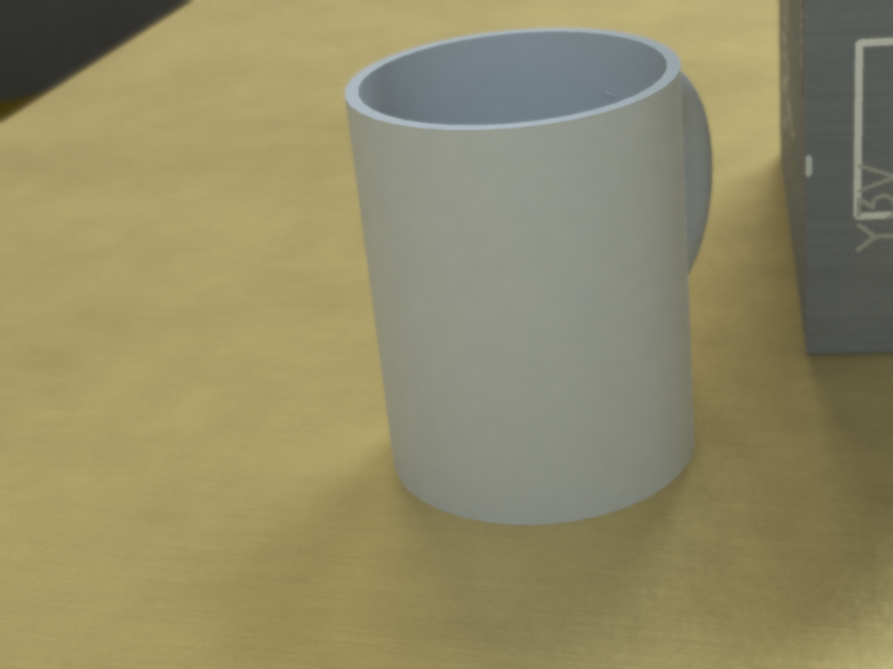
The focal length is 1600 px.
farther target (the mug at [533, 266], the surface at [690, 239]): the surface at [690, 239]
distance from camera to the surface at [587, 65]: 394 millimeters
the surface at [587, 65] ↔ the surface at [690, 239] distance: 62 millimeters
